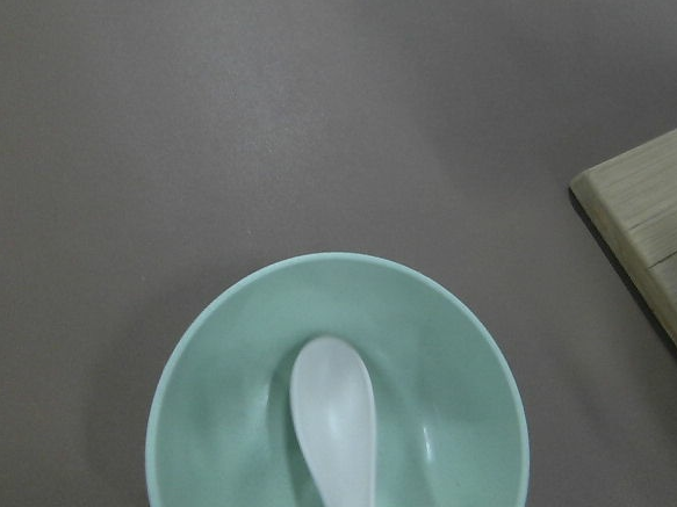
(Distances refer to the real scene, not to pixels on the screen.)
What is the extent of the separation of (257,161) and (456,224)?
11.2 centimetres

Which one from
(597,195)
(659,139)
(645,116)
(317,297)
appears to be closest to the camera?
(317,297)

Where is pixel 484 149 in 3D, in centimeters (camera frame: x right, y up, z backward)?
(8.6, 6.1, -31.5)

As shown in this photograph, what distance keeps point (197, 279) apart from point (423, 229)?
0.118 m

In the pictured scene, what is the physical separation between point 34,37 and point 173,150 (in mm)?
95

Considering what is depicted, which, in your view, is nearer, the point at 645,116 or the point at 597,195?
the point at 597,195

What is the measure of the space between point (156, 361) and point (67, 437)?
4.4 centimetres

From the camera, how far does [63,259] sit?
244 millimetres

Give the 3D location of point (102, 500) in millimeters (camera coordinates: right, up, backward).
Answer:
(-92, -97, -212)

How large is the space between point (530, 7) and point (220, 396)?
0.325m

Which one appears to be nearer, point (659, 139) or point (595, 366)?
point (595, 366)

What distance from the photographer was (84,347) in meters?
0.232

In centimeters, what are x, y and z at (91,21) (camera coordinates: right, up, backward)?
(-13.2, 12.4, -29.2)

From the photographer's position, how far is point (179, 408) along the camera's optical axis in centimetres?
19.0

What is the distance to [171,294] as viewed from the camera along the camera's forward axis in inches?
9.74

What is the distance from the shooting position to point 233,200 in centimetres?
27.0

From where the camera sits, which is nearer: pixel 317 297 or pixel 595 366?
pixel 317 297

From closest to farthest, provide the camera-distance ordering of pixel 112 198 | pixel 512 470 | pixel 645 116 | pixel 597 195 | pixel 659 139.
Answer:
pixel 512 470, pixel 112 198, pixel 597 195, pixel 659 139, pixel 645 116

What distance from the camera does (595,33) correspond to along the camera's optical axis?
37.2 centimetres

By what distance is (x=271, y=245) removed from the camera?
0.266m

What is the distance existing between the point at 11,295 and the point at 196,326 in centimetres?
10.2

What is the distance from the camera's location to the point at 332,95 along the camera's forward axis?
1.005 ft

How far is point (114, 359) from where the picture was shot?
0.763 ft
